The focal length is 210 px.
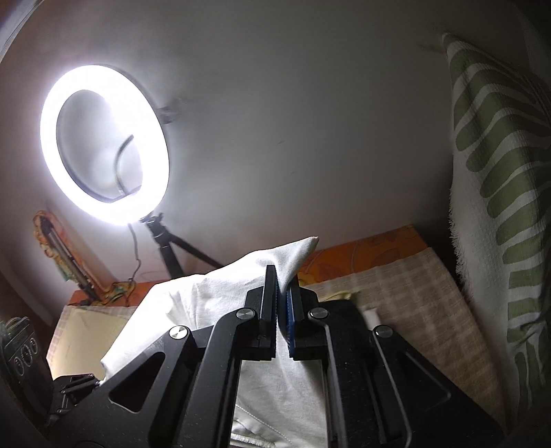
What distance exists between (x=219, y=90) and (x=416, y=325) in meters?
0.447

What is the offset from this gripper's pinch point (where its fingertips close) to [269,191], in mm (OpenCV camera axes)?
(-12, -87, 218)

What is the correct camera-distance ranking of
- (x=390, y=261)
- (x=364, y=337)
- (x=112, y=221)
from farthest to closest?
(x=390, y=261), (x=112, y=221), (x=364, y=337)

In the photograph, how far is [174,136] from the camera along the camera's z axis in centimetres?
27.9

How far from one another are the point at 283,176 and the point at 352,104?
15.6 centimetres

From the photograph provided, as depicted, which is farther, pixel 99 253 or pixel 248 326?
pixel 99 253

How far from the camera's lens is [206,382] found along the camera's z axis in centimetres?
4.4

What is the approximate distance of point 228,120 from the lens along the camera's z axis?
272mm

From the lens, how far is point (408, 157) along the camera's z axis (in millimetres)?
305

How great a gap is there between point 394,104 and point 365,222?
23.1cm

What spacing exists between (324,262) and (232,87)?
1.134 feet

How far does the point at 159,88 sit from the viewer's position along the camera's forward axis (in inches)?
8.95

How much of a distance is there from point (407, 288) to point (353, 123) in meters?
0.282

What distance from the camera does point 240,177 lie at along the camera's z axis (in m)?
0.329

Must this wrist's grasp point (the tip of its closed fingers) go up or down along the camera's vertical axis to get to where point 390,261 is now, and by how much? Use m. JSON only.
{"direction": "down", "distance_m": 0.038}

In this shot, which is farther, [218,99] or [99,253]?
[99,253]

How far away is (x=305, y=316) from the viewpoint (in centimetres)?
7.8

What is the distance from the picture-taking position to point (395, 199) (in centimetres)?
36.1

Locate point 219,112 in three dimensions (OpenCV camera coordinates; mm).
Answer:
(-81, -155, 264)

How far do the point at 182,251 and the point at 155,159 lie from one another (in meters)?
0.239

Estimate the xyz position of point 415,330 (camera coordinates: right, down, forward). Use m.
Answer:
(0.210, 0.163, 0.239)

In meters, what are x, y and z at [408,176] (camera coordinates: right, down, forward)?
(0.241, -0.083, 0.329)

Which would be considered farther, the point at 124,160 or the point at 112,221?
the point at 112,221

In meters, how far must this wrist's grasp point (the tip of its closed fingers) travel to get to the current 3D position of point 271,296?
0.036

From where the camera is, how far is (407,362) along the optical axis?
0.169 ft

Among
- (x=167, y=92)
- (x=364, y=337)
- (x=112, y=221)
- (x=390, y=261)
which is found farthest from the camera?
(x=390, y=261)

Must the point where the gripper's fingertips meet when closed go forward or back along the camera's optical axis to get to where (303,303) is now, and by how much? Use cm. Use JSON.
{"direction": "back", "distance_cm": 4.2}
